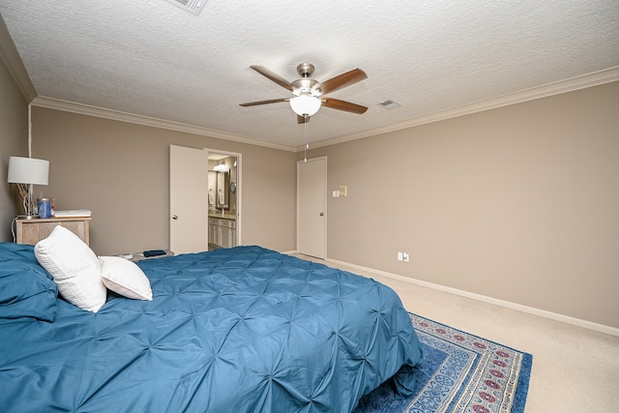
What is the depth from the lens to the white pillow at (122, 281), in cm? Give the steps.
Edge pixels: (99, 257), (152, 299)
Physical size parallel to the image plane ≈ 36.8 cm
Size in pixels = √((152 − 99)² + (299 − 257)²) = 68 px
Focal length ≈ 260 px
Depth = focal length × physical size ÷ size in pixels = 260 × 36.8 ÷ 68 = 140.7 cm
